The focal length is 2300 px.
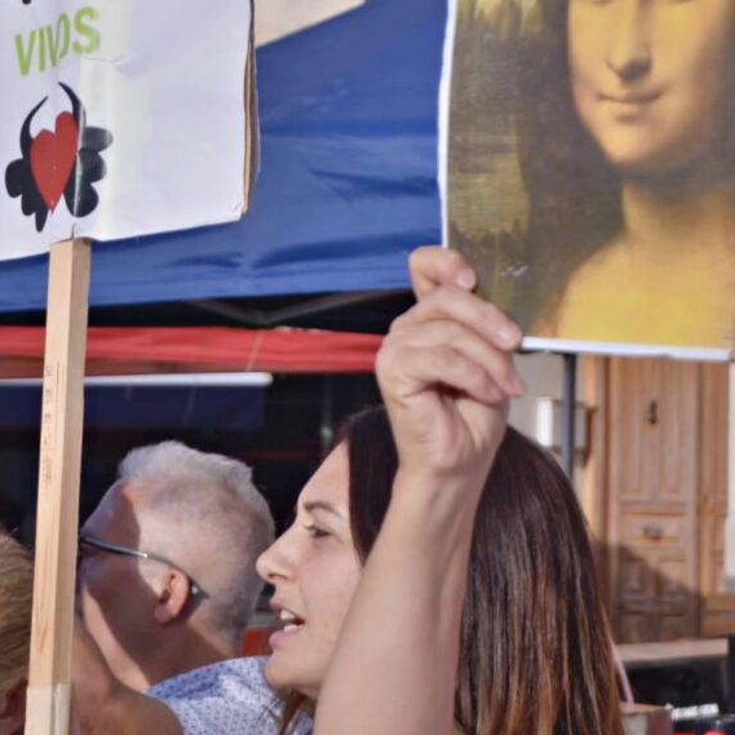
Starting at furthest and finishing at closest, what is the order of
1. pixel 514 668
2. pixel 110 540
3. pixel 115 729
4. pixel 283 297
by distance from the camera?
pixel 283 297
pixel 110 540
pixel 115 729
pixel 514 668

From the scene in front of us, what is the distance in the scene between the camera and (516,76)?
219cm

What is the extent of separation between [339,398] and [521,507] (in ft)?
29.7

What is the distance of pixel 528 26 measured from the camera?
7.17 ft

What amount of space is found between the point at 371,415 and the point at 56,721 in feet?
1.67

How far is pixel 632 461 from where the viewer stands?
11218 millimetres

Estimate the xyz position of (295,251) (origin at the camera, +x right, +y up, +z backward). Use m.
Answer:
(-0.16, 0.26, -5.20)

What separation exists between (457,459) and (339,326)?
14.7 feet

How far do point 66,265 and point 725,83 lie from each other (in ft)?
3.45

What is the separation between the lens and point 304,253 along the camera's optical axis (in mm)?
5186

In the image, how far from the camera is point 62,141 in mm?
2903

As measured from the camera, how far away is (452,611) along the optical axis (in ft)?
6.33

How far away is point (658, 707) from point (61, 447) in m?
2.73

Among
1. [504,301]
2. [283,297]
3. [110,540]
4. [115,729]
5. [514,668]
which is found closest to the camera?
[504,301]

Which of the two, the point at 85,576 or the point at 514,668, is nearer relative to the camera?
the point at 514,668

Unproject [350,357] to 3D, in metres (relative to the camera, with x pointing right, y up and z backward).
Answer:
(-0.04, 0.03, -6.00)

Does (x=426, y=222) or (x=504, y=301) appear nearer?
(x=504, y=301)

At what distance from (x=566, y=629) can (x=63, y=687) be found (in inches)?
22.6

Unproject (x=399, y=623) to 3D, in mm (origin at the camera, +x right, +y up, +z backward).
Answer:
(27, -209, -1896)

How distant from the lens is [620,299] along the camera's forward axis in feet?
6.99

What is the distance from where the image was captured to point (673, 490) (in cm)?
1098

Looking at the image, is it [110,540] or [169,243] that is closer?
[110,540]

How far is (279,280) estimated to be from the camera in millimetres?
5218
